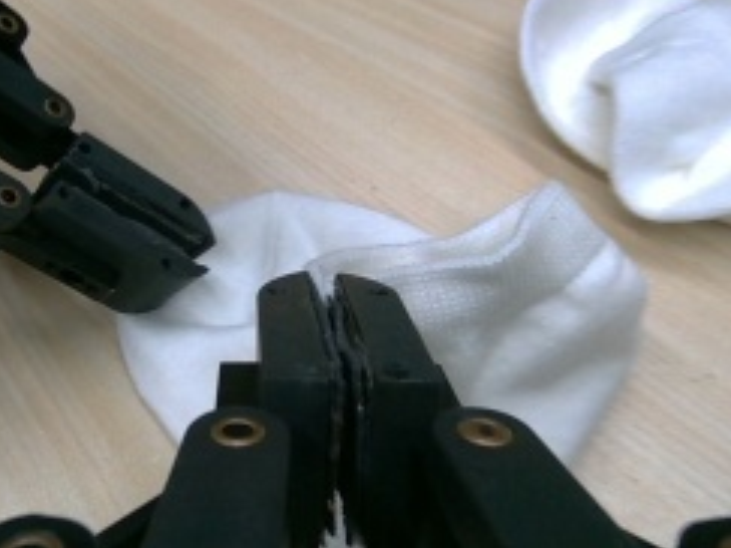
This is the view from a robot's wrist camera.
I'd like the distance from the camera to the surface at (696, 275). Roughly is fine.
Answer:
Around 17 centimetres.
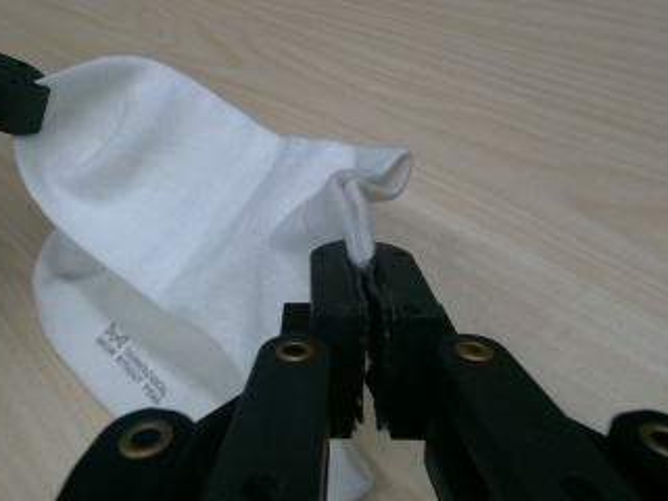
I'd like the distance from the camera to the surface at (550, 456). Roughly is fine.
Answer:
Around 5 centimetres.
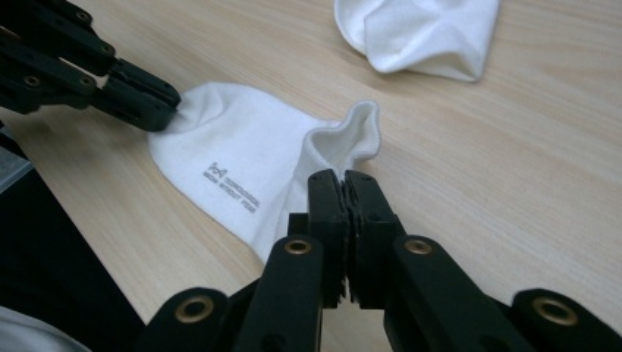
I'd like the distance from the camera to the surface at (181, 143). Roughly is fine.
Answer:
Around 20 centimetres.
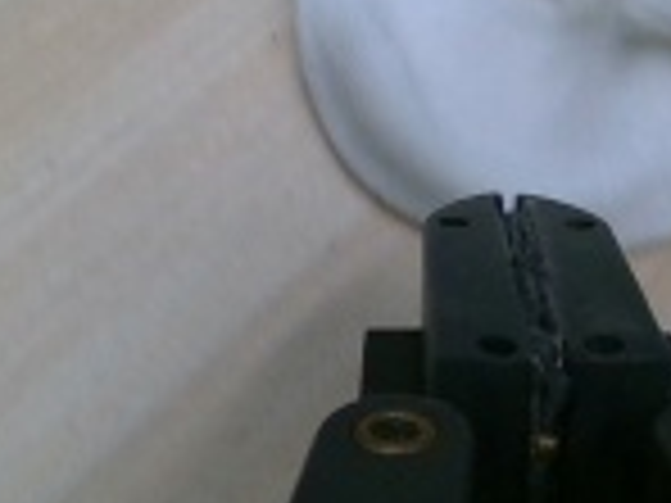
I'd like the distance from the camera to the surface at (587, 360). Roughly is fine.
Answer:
Around 7 centimetres.
